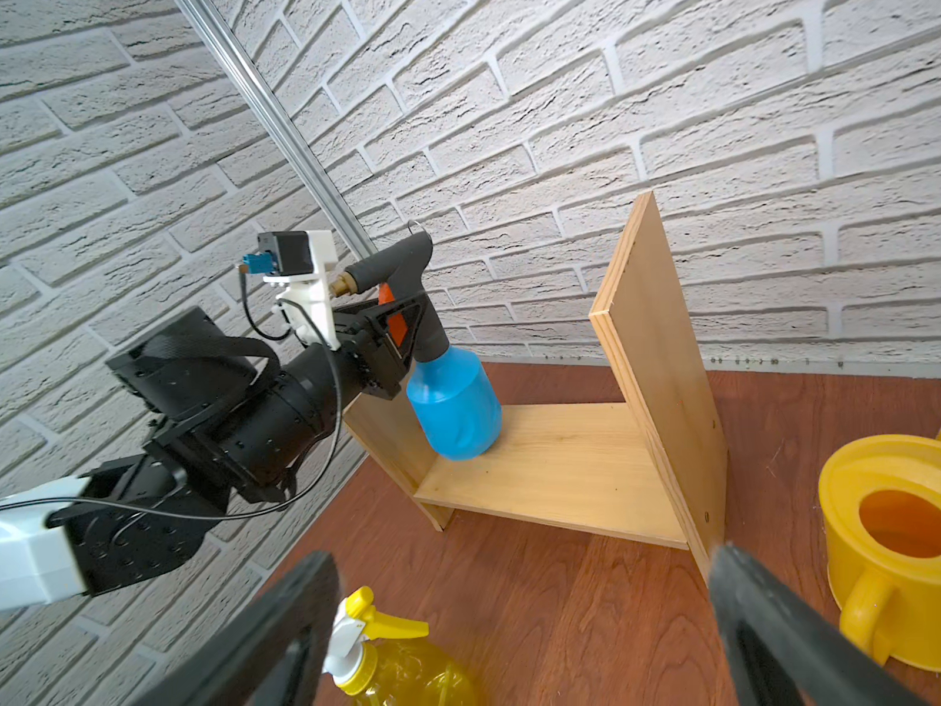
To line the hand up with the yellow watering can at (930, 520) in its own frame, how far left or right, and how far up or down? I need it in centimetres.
Right: 24.8 centimetres and down: 11.1 centimetres.

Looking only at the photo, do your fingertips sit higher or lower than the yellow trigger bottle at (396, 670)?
Higher.

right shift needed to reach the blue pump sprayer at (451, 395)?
No.

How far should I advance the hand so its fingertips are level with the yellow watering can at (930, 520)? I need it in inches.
4.5 inches.

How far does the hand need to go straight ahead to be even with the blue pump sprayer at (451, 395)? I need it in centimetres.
30.9 centimetres.

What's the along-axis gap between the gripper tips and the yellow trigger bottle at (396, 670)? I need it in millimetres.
120 millimetres.

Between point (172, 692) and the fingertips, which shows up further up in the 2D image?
The fingertips.

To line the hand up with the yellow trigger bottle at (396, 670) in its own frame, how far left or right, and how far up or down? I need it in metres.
Left: 0.111 metres and down: 0.286 metres.

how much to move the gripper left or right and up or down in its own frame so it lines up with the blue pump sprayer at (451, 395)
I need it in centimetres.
Left: 8.8 centimetres and down: 15.4 centimetres.

